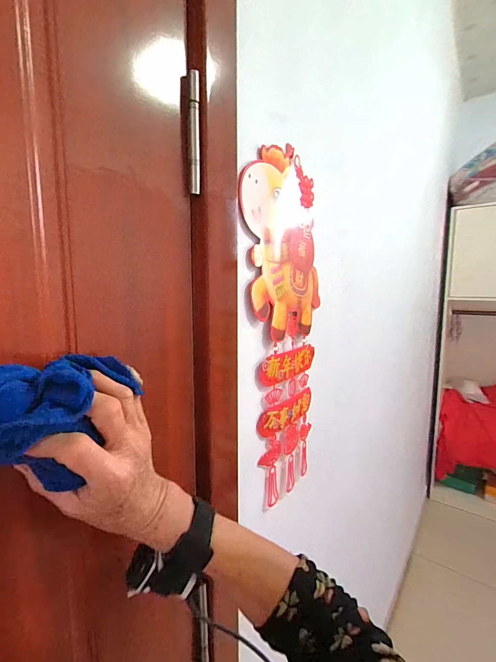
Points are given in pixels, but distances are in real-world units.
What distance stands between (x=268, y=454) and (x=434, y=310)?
2.088 m

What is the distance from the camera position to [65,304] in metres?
0.273

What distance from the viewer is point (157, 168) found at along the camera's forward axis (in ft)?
1.106

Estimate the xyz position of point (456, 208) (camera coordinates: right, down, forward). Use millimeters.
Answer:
(1315, -774, 2010)

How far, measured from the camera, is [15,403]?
8.12 inches

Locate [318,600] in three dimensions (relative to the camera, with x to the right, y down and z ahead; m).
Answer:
(0.067, 0.258, 0.305)

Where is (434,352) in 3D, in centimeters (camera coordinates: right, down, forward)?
(129.2, 14.7, 220.2)

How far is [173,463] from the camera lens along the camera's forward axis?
0.381 meters

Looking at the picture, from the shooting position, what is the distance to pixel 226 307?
0.416 m

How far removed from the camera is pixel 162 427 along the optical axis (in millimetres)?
365

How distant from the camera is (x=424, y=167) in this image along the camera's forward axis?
1.652 meters

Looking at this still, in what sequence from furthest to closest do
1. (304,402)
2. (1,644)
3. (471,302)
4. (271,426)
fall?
1. (471,302)
2. (304,402)
3. (271,426)
4. (1,644)

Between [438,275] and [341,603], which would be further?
[438,275]

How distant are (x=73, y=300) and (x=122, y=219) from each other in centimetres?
9.3

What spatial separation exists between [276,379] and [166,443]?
0.737 ft

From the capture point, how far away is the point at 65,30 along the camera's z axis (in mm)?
257

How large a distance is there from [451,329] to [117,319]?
2524mm

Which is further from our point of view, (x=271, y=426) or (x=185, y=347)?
(x=271, y=426)

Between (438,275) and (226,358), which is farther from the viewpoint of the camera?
(438,275)

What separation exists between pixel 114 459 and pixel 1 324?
0.434 ft

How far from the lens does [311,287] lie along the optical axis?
2.045 ft

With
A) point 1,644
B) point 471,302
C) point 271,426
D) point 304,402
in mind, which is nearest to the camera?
point 1,644

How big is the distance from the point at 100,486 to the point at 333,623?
249 mm
